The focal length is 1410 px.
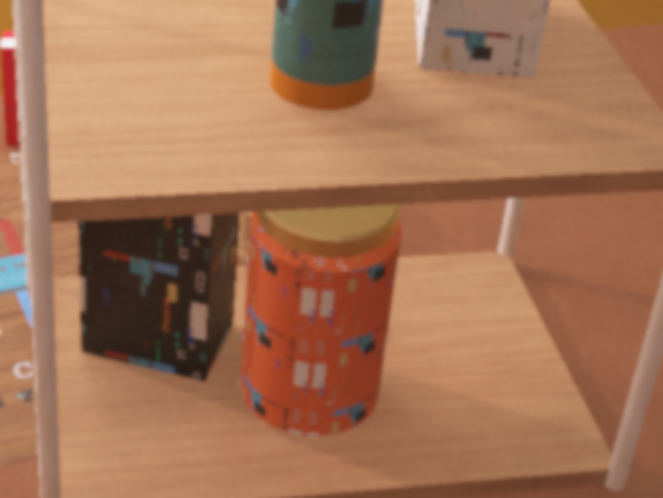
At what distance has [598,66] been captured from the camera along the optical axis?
2.618 feet

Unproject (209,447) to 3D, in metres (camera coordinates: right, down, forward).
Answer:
(-0.072, 0.117, 0.827)

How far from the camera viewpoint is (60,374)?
2.842 feet

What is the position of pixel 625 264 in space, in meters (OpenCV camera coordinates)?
(0.211, 0.011, 1.034)

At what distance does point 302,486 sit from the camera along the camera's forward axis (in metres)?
0.810

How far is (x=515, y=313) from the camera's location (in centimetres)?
95.6

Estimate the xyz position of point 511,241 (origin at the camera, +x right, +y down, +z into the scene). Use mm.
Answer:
(125, -5, 1000)

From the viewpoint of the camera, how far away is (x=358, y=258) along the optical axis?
768 millimetres

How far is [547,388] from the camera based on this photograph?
0.897 m

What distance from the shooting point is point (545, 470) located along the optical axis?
2.752ft

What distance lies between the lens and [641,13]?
5.733 feet

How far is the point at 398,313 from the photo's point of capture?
945mm
